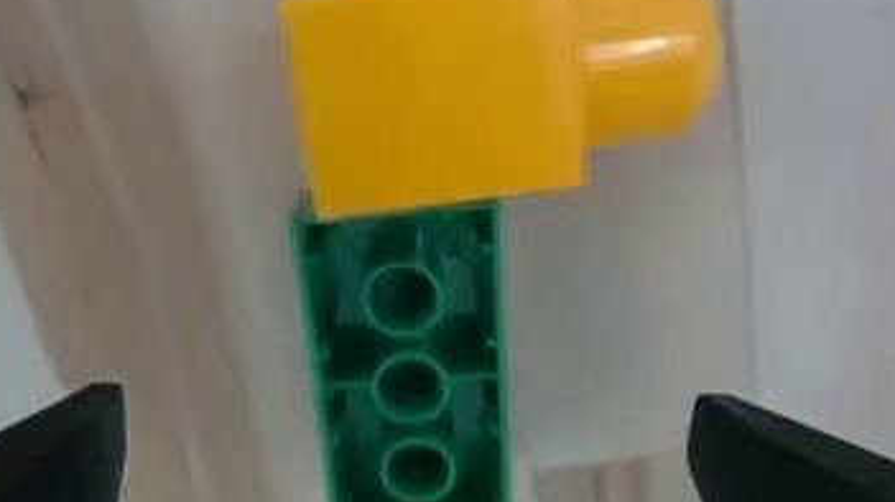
Gripper pointing at the yellow brick with under 20 mm of offset from its axis? True or false? False
Measured only along the gripper's pointing direction, how far away from the fingertips is the yellow brick? A rough figure will do. Reply in plain English. Along the gripper's pointing direction, the yellow brick lies ahead of the fingertips by 16 mm.
